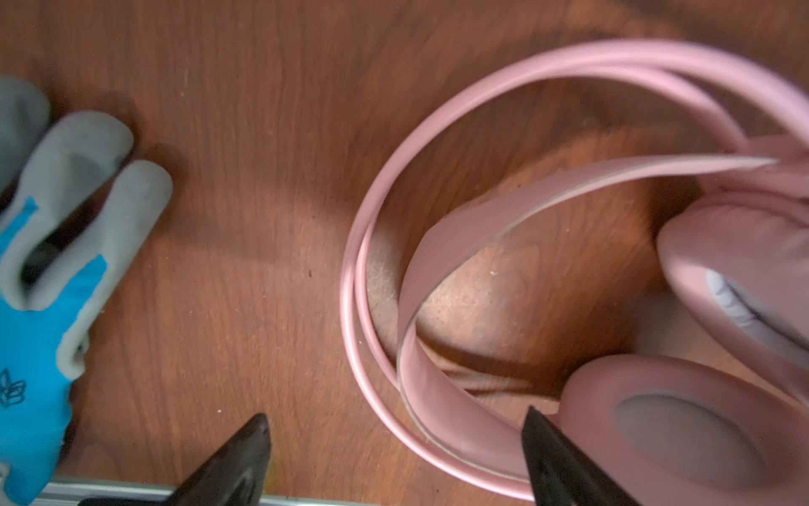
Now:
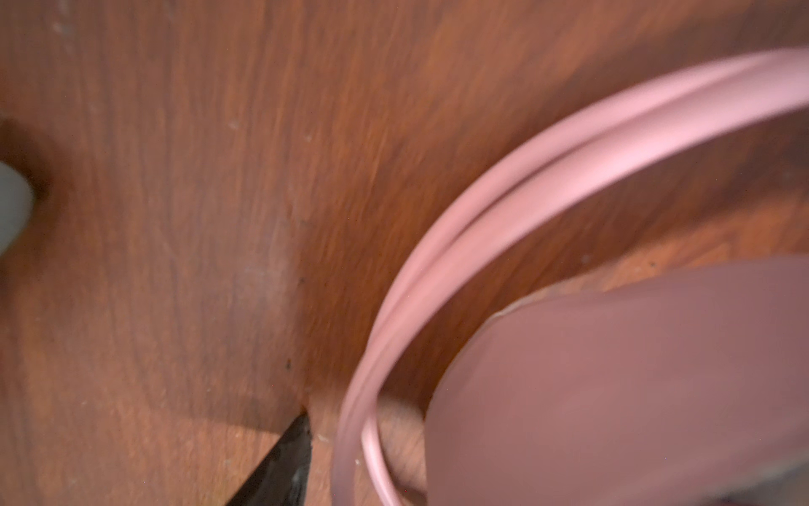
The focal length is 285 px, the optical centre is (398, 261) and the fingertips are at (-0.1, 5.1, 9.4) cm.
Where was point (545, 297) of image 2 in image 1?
[458, 213]
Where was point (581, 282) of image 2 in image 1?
[477, 201]
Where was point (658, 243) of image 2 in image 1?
[519, 172]
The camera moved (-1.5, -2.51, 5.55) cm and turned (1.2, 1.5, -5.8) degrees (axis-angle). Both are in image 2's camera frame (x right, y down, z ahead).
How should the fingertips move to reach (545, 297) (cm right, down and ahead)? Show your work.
Match in image 1: (458, 213)
Lens distortion: small
Without the rotation = (458, 213) rotated by (-1.2, -1.5, 5.8) degrees = (454, 225)
Disparity in x = 454 − 545 = -91 px
Pixels from centre = 454 − 398 = 56 px
Depth = (focal length × move right − pixels from centre × move ahead) / disparity = (285 × (-1.5) − 56 × 5.55) / (-91) = (-427.5 − 310.8) / (-91) = -738.3 / (-91) = 8.1 cm
Right of the camera = (x − centre x) × depth / focal length = (545 − 398) × 8.1 / 285 = 4.2 cm
Down from the camera = (y − centre y) × depth / focal length = (297 − 261) × 8.1 / 285 = 1.0 cm
Offset = (right, down, depth) − fingertips = (4.2, 1.0, 8.1) − (-0.1, 5.1, 9.4) = (4.3, -4.1, -1.3) cm
Between the fingers? no
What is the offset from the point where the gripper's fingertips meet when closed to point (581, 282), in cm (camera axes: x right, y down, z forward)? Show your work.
Match in image 1: (477, 201)
Lens distortion: small
Without the rotation = (477, 201) rotated by (-1.2, -1.5, 5.8) degrees = (474, 215)
Disparity in x = 474 − 581 = -107 px
Pixels from centre = 474 − 398 = 76 px
Depth = (focal length × move right − pixels from centre × move ahead) / disparity = (285 × (-1.5) − 76 × 5.55) / (-107) = (-427.5 − 421.8) / (-107) = -849.3 / (-107) = 7.9 cm
Right of the camera = (x − centre x) × depth / focal length = (581 − 398) × 7.9 / 285 = 5.1 cm
Down from the camera = (y − centre y) × depth / focal length = (282 − 261) × 7.9 / 285 = 0.6 cm
Offset = (right, down, depth) − fingertips = (5.1, 0.6, 7.9) − (-0.1, 5.1, 9.4) = (5.2, -4.5, -1.5) cm
Between the fingers? no
